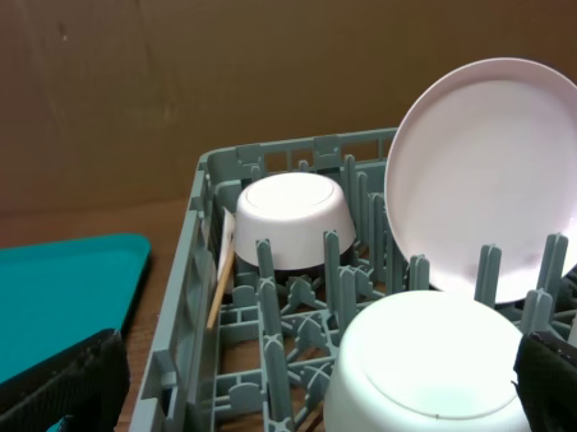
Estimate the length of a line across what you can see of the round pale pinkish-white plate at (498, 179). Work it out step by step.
Real size ≈ 17.3 cm
Opposite edges: (471, 288), (527, 60)
Apparent size = sqrt((527 - 471)^2 + (288 - 60)^2) = 235 px
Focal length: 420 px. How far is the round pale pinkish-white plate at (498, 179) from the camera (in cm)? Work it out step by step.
Distance from the camera = focal length * real size / apparent size = 420 * 17.3 / 235 = 30.9 cm
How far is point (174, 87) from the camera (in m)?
0.549
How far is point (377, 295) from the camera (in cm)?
36.8
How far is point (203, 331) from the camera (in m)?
0.279
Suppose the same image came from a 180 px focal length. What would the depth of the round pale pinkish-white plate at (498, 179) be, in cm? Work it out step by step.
Distance from the camera = focal length * real size / apparent size = 180 * 17.3 / 235 = 13.3 cm
